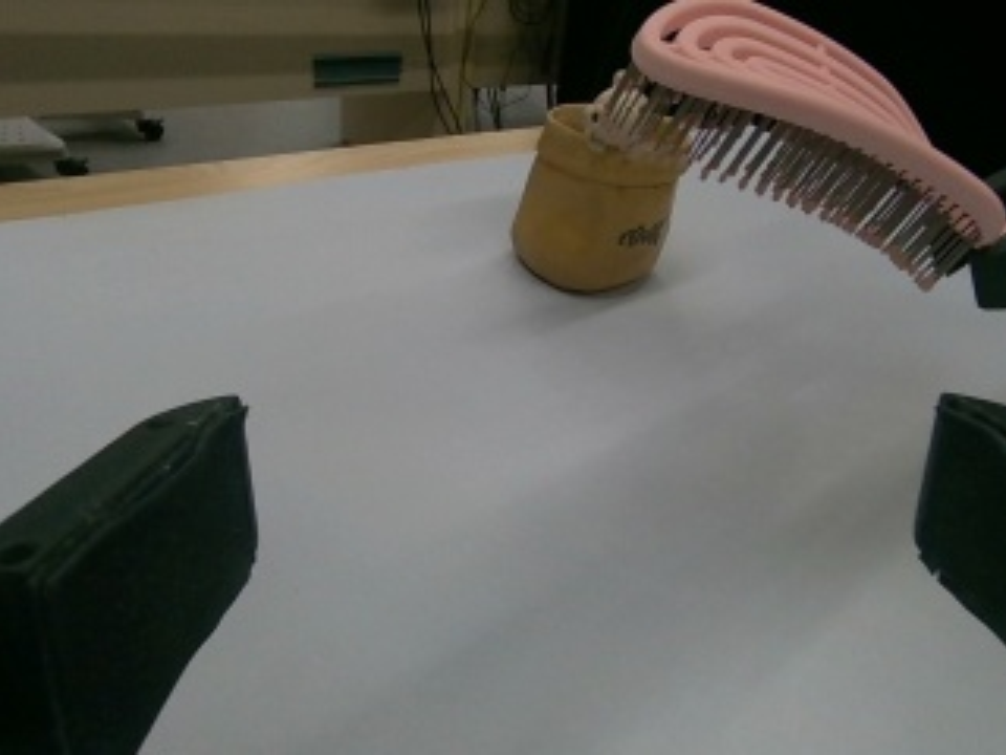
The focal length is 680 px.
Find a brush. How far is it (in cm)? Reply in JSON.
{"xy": [746, 99], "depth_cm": 15.9}
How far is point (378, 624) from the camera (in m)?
0.192
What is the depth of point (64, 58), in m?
1.161
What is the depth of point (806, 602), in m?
0.220
